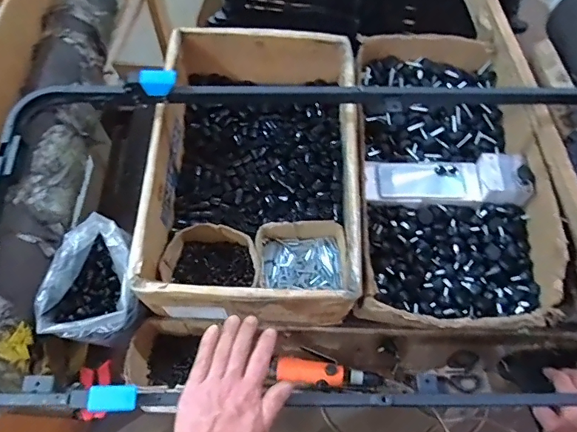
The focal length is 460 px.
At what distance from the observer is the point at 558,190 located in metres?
0.774

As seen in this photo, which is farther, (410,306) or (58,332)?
(410,306)

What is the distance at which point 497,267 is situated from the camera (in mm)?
812

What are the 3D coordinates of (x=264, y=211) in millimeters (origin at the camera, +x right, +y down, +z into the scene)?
(-47, -8, 893)

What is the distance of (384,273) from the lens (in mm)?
802

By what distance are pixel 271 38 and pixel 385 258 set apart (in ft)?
1.560

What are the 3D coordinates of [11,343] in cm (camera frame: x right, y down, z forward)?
(-39.5, 18.2, 64.8)

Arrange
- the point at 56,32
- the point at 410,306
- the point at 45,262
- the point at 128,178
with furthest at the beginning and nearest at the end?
the point at 128,178 > the point at 56,32 > the point at 410,306 > the point at 45,262

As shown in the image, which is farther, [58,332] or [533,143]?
[533,143]

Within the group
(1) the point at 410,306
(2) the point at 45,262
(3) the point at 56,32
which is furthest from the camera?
(3) the point at 56,32

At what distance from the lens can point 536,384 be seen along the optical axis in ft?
2.555

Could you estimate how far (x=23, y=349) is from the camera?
66.2cm

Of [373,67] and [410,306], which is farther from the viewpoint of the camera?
[373,67]

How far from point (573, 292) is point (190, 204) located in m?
0.709

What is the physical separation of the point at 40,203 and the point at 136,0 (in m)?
0.759

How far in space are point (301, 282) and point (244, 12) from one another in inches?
53.60

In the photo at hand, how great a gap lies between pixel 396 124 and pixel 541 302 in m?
0.430

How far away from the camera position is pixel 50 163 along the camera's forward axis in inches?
28.95

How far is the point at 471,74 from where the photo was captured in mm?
1020

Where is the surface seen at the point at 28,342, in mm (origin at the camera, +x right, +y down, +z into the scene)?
(-384, 187, 672)

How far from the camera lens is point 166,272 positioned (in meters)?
0.774

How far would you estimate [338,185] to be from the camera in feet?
2.834

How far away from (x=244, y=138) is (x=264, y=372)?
54.5 cm
